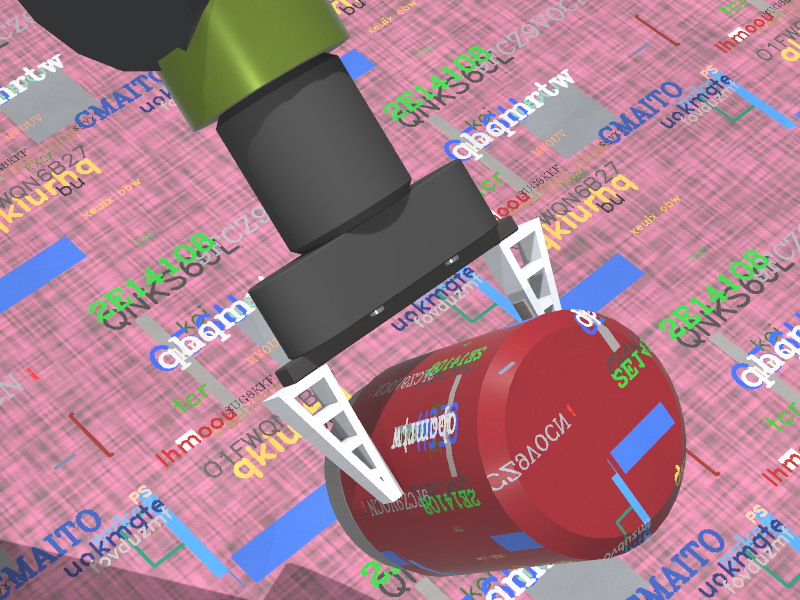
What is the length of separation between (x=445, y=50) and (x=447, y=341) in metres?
0.231

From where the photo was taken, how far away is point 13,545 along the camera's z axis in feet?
2.988

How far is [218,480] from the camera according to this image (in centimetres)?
93.6

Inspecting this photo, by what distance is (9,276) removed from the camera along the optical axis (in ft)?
3.338

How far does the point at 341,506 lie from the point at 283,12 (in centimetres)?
17.3

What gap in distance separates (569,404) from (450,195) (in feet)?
0.286

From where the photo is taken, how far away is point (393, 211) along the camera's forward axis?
56.4 centimetres

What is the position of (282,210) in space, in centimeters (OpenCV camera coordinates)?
(-3.7, -2.8, 55.9)

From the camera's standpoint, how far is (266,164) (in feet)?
1.817

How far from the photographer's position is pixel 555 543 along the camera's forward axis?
1.716 ft

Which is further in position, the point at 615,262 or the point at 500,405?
the point at 615,262

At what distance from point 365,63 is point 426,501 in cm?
61.2

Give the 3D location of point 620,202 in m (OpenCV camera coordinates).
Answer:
(0.132, -0.059, 1.057)

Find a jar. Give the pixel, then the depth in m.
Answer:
(518, 450), 0.518 m

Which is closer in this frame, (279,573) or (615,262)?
(279,573)

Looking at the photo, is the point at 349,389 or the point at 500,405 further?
the point at 349,389

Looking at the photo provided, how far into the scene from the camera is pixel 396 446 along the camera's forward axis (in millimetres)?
563

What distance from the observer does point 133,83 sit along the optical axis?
1.112 metres
